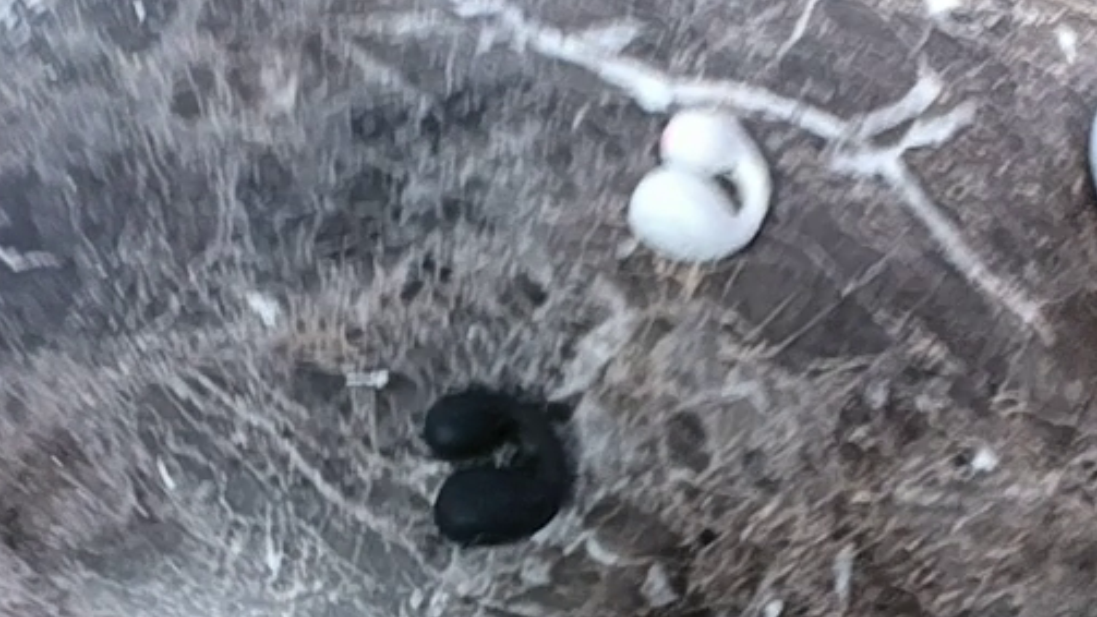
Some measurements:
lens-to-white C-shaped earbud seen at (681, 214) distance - 12.2 centimetres
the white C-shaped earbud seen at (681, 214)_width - 2.0 centimetres
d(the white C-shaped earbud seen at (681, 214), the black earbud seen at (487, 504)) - 5.7 centimetres
